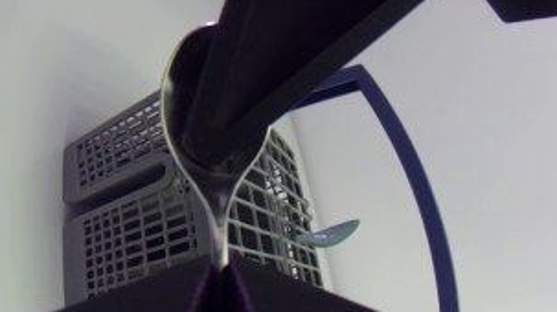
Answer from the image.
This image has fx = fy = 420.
Input: Is the point at 256,55 at less than 6 in from the camera? Write 1 for yes and 0 for no.
Output: 1
Input: how far is the point at 320,41 from the point at 256,55 in real life
Output: 0.6 in
Input: What depth would a depth sensor at the camera report for the point at 320,41?
Output: 3.6 in
Input: Farther one, the point at 274,8 or the point at 322,311?
Output: the point at 274,8
